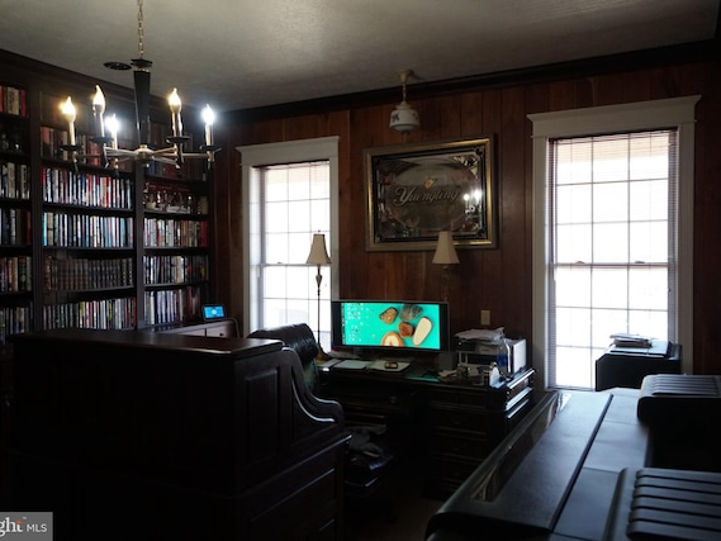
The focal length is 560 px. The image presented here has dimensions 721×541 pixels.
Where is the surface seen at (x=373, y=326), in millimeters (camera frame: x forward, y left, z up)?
(4026, -91, -402)

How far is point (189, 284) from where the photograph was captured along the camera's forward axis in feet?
16.2

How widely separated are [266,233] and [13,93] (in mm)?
2073

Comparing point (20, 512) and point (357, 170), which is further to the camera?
point (357, 170)

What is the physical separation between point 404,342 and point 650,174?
1.92m

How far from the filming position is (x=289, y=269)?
15.8 feet

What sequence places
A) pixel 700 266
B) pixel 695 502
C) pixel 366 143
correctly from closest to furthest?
pixel 695 502 < pixel 700 266 < pixel 366 143

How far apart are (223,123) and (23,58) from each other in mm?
1679

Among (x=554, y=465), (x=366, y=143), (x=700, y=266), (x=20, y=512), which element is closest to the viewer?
(x=554, y=465)

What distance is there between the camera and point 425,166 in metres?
4.09

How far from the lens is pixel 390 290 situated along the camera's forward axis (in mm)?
4282

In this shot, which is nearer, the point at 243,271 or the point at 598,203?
the point at 598,203

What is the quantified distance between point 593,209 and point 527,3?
4.81ft

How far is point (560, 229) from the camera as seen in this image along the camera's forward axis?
3.74 meters

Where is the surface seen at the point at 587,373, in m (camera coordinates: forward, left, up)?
(3.68, -1.50, -0.68)

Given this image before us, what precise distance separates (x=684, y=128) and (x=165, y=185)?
393cm

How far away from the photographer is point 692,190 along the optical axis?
3310 millimetres

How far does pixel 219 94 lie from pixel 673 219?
3.31 metres

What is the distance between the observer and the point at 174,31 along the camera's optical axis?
10.1 ft

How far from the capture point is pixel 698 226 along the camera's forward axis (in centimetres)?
331

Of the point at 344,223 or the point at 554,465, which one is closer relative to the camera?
the point at 554,465

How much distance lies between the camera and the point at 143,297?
4.46 m

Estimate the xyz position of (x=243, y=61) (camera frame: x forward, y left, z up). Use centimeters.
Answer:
(358, 74, 134)
